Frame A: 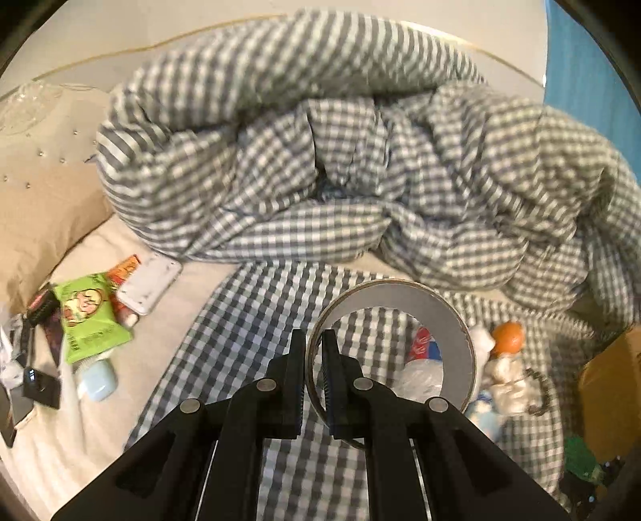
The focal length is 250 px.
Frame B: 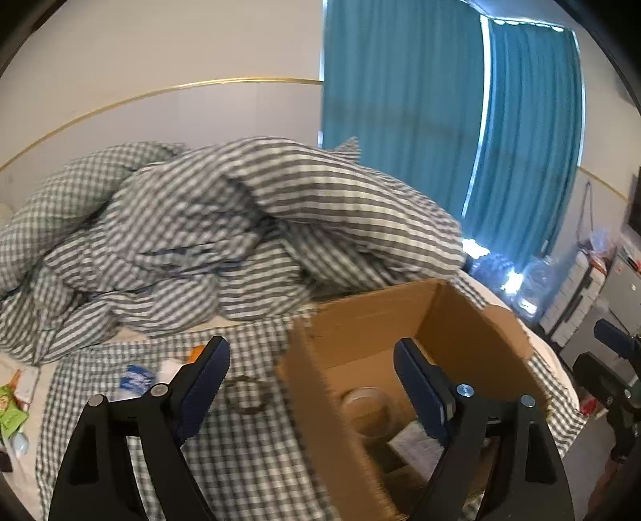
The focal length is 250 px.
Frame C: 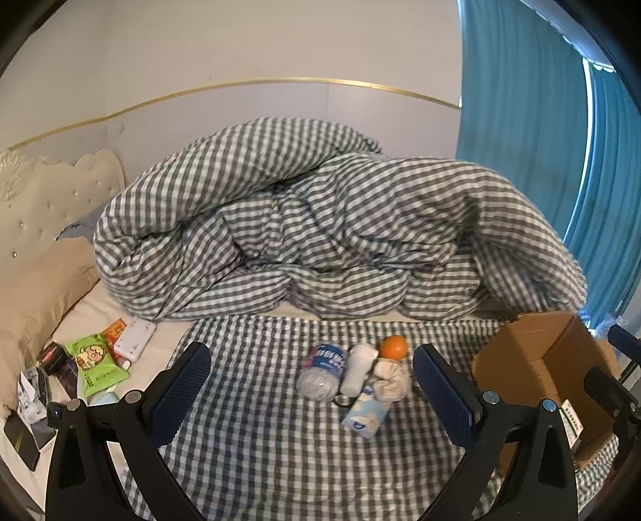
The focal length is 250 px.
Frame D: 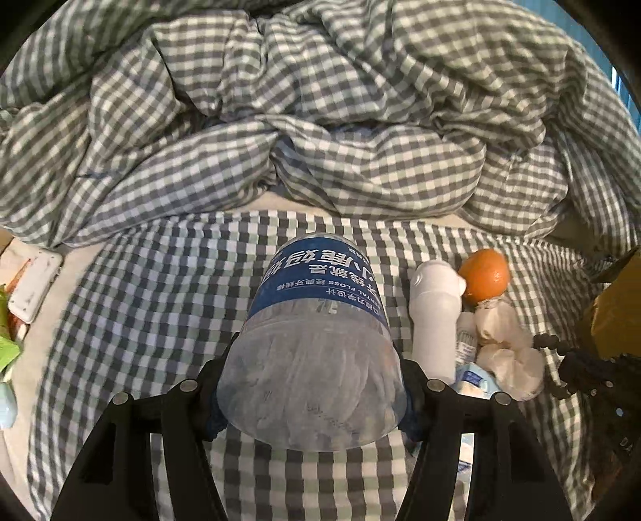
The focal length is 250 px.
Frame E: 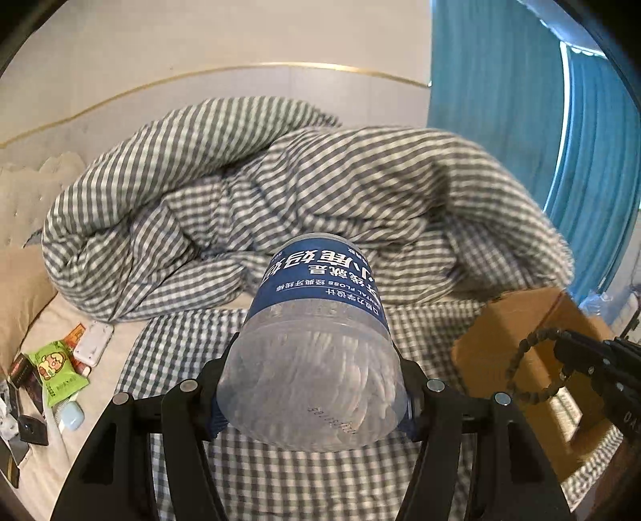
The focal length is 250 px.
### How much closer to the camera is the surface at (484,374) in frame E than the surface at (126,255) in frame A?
0.112 metres

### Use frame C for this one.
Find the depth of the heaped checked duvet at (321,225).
roughly 0.449 metres

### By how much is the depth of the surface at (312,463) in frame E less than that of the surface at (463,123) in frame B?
1.213 metres

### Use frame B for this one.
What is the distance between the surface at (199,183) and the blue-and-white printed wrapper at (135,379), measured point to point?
roughly 0.327 metres

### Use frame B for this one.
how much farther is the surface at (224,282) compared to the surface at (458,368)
roughly 0.126 metres

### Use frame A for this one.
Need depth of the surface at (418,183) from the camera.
roughly 0.295 metres

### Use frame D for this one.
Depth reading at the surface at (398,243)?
roughly 0.233 metres

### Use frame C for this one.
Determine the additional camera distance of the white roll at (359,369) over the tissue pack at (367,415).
roughly 0.069 metres

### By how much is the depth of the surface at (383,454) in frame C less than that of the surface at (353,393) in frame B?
0.078 metres

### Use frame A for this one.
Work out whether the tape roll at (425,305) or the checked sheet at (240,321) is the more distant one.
the checked sheet

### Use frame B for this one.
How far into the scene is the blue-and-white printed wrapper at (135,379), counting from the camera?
roughly 0.299 metres

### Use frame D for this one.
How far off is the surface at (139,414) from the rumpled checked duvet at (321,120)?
roughly 0.276 metres

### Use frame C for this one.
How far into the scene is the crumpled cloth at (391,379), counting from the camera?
roughly 0.349 metres

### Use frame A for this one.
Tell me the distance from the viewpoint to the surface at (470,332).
roughly 0.259 metres

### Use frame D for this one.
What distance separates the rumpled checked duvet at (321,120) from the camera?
roughly 0.224 metres

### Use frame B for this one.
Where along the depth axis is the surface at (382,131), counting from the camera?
roughly 1.330 metres

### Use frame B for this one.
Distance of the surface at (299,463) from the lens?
roughly 0.268 metres

